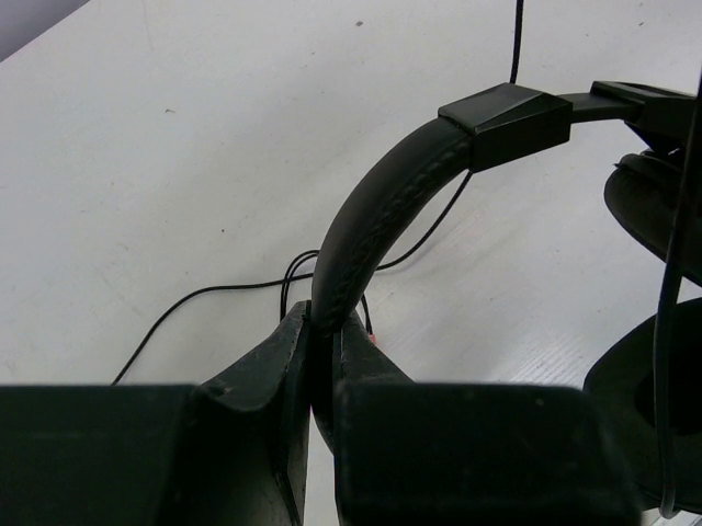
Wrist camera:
<question>Find the depth of the spot at <271, 88>.</question>
<answer>approx. 41.4 cm</answer>
<question>Checking: how far is the spot at <645, 70> from the spot at <341, 65>?</question>
<answer>approx. 28.1 cm</answer>
<question>Which object lies further away from the lens, the spot at <341, 65> or the spot at <535, 139>?</question>
<answer>the spot at <341, 65></answer>
<question>Okay, the spot at <180, 122> versus the spot at <700, 174>: which one's closer to the camera?</question>
<answer>the spot at <700, 174></answer>
<question>What's the z-distance of the spot at <302, 274> from the camera?</question>
<answer>approx. 37.3 cm</answer>
<question>Estimate the camera's range to the spot at <645, 70>.</question>
<answer>approx. 39.2 cm</answer>
<question>Give the 3D distance separating the spot at <700, 174> and the spot at <535, 139>.</question>
<answer>approx. 4.9 cm</answer>
<question>Any idea how far the spot at <180, 122> is from the spot at <271, 88>?</question>
<answer>approx. 9.4 cm</answer>
